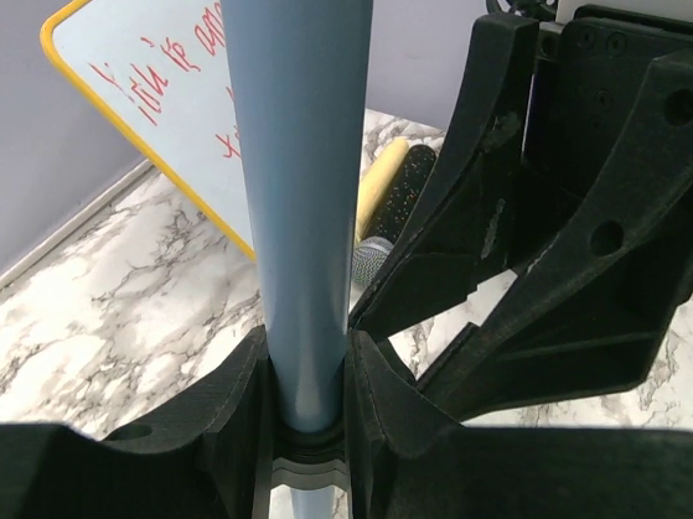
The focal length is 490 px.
The camera is separated from the point at column 497, row 367 by 14.8 cm.
The additional distance from the camera to the point at column 56, row 60, beyond the point at column 392, row 260, is 16.2 cm.
In camera coordinates, the point at column 382, row 78 has a depth of 73.3 cm.
The point at column 485, row 312 lies at roughly 48.8 cm from the camera.
